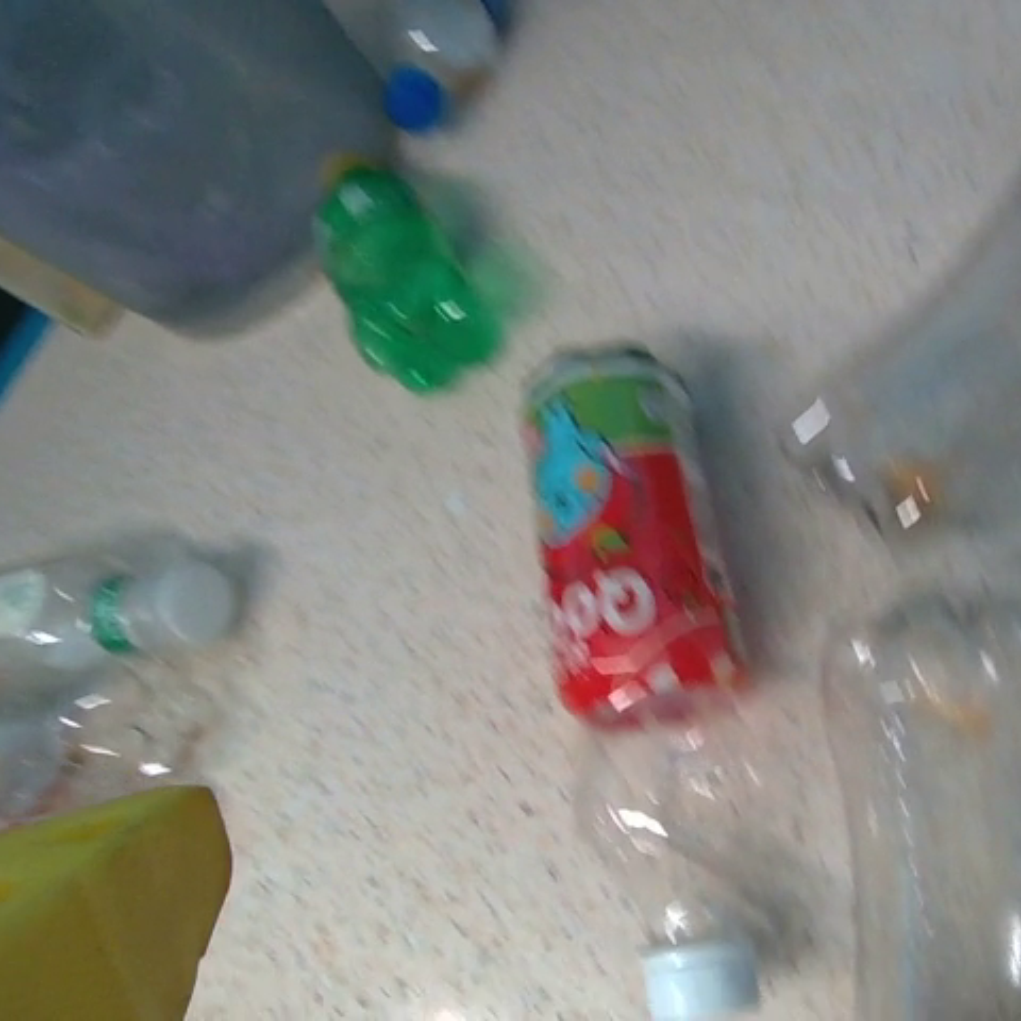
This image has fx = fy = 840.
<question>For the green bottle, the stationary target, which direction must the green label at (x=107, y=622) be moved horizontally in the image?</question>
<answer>Right</answer>
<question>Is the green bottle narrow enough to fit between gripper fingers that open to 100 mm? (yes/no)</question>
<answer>Yes</answer>
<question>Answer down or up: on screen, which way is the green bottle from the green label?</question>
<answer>Up</answer>
